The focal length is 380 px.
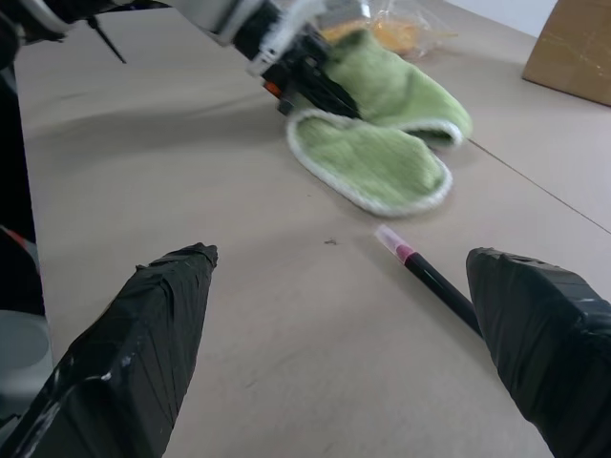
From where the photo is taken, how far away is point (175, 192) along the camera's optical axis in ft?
0.91

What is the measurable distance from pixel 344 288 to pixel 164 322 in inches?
6.61

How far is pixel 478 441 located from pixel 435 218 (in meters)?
0.15

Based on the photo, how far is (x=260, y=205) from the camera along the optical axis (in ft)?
0.90

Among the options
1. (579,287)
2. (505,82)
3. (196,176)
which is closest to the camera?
(579,287)

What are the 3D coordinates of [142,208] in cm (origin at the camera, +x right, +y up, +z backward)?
(-11.1, 1.4, -26.4)

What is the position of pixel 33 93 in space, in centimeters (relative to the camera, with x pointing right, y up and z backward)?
(-26.4, 13.3, -36.7)

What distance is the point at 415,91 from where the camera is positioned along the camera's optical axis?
32.8 centimetres

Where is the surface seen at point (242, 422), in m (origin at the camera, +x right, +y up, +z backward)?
(-0.027, -0.088, -0.169)

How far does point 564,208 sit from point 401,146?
0.464ft

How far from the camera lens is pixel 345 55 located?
0.33m

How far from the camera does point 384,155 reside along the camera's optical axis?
0.30 meters

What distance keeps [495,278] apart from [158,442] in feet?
0.26

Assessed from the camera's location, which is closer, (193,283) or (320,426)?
(193,283)

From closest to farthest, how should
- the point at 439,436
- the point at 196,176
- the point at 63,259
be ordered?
the point at 439,436 → the point at 63,259 → the point at 196,176

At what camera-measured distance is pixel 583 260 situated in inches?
10.16

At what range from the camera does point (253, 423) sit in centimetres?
16.9

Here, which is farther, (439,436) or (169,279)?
(439,436)

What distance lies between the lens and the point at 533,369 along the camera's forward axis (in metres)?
0.07

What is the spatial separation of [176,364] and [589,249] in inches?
11.87

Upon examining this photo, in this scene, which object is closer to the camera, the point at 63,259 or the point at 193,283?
the point at 193,283

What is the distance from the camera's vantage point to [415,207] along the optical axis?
282 millimetres
